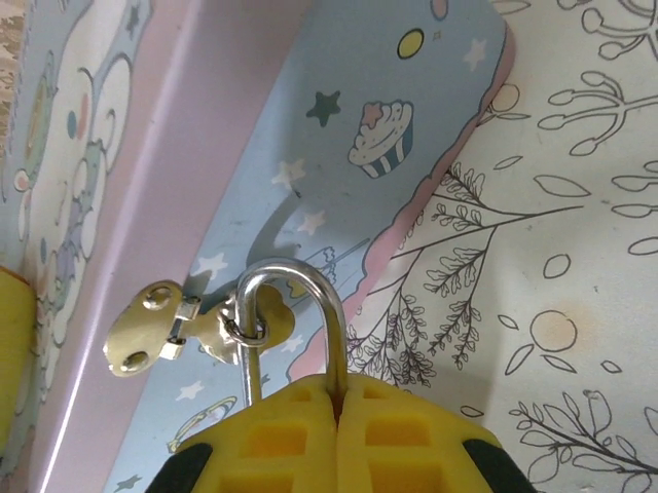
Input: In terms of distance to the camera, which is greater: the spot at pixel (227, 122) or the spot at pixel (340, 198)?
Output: The spot at pixel (340, 198).
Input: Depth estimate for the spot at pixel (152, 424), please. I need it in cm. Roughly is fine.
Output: About 9 centimeters.
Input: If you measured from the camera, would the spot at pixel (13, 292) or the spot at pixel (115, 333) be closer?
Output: The spot at pixel (115, 333).
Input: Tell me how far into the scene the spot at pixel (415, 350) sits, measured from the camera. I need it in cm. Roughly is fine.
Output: About 11 centimeters.
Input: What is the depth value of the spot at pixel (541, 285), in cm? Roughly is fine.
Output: About 9 centimeters.
